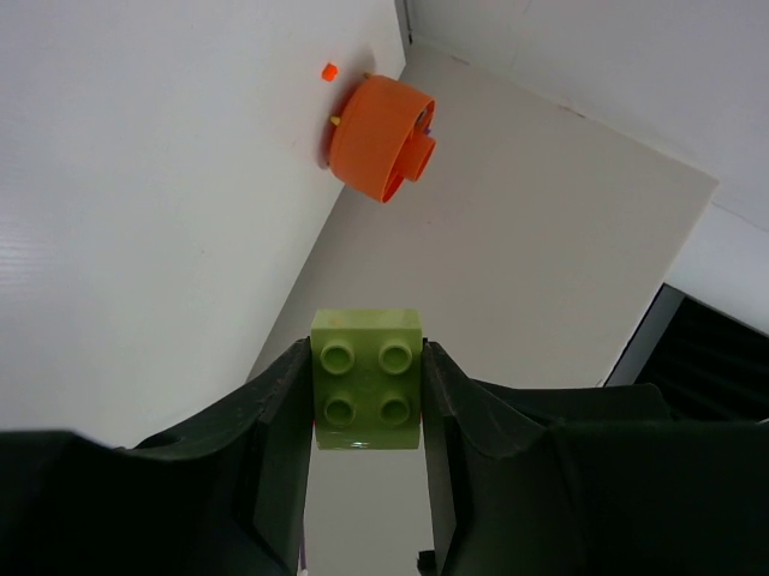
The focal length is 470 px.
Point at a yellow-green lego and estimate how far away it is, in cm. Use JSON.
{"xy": [367, 351], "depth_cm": 13.5}
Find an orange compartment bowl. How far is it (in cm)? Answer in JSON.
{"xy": [382, 147], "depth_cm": 55.3}
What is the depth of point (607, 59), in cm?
59.7
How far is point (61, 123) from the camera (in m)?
0.23
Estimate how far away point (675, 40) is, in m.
0.50
